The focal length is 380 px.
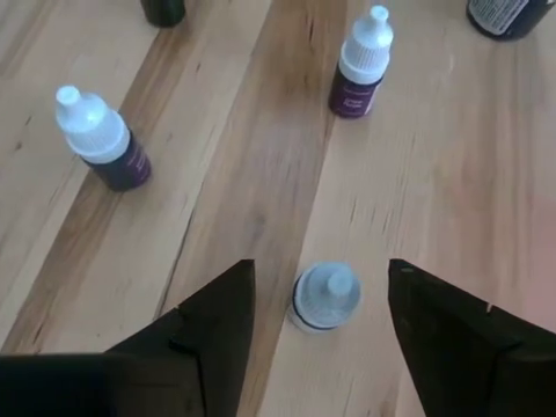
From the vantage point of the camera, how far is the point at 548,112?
16.7 cm

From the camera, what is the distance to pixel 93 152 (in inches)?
4.56

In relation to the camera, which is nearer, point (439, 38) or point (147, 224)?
point (147, 224)

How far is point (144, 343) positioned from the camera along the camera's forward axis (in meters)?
0.061

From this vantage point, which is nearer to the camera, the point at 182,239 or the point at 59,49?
the point at 182,239

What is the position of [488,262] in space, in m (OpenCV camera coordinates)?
(0.082, 0.021, 0.142)

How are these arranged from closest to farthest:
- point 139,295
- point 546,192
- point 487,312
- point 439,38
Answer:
1. point 487,312
2. point 139,295
3. point 546,192
4. point 439,38

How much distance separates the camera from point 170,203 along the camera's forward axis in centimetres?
14.5

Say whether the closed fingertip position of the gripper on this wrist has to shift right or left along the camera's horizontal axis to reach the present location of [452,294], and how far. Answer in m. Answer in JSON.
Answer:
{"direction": "right", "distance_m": 0.023}

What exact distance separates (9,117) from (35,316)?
0.083 metres

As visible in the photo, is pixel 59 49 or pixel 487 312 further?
pixel 59 49

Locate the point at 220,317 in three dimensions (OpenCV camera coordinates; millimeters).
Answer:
(-11, 20, 70)

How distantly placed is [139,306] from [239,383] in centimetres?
6.0

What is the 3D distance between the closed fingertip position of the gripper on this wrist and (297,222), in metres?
0.039

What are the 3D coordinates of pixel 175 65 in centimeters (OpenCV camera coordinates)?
(-4.5, -6.3, 16.7)

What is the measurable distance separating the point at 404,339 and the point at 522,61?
15.9 cm

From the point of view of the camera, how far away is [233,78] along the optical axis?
0.166 metres

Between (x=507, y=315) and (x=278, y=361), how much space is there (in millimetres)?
80

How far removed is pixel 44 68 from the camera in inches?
6.45

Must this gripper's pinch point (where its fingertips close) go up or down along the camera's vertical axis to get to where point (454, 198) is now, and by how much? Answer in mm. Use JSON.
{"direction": "up", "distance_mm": 23}

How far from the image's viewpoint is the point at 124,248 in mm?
139

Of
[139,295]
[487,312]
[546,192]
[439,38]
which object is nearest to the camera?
[487,312]

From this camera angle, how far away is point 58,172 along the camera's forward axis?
0.486 ft

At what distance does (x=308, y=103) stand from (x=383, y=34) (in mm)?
48

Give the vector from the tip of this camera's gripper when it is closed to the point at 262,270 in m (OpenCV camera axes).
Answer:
(-0.020, 0.004, 0.029)

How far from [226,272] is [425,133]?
0.112 metres

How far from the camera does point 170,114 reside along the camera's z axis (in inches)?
6.25
